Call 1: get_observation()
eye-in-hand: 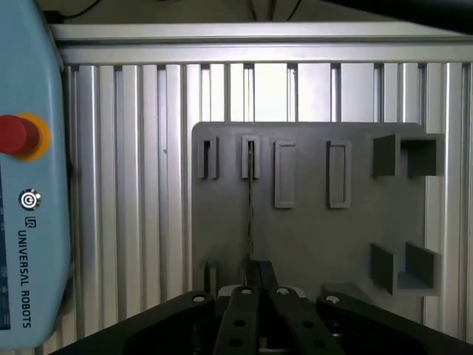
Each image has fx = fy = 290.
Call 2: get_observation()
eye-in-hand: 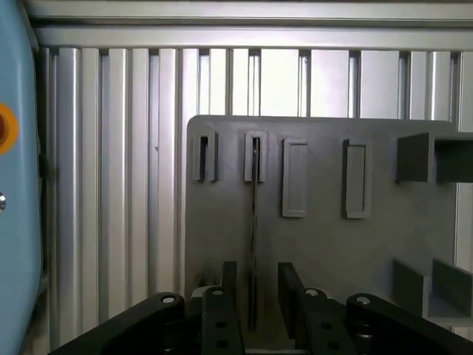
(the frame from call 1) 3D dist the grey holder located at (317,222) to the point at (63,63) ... 275 millimetres
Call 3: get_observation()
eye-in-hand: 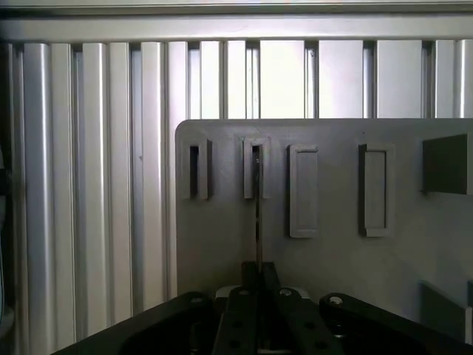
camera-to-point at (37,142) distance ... 199 millimetres
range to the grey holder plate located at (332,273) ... 190 millimetres
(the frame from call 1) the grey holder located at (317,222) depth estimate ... 259 millimetres
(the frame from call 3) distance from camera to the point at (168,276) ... 199 millimetres
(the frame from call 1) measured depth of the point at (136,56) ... 266 millimetres
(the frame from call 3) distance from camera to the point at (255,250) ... 190 millimetres
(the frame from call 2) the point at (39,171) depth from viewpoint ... 205 millimetres
